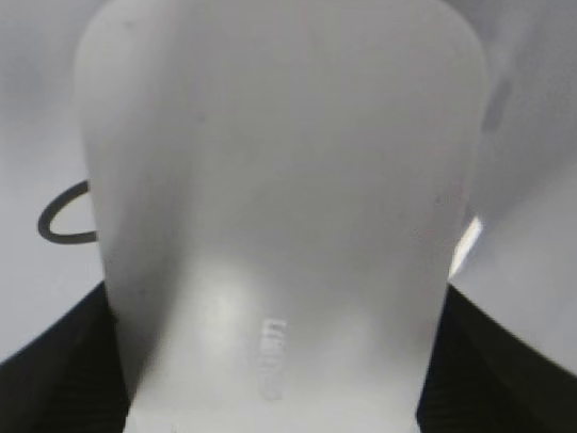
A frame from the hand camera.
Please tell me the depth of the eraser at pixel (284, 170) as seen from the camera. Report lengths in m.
0.09 m.

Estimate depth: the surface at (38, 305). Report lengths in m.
0.16 m.

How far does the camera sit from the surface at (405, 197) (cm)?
9 cm.

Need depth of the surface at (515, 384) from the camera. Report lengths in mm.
76 mm.

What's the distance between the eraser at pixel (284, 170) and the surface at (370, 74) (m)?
0.02 m.

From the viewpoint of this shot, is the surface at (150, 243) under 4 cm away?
No.

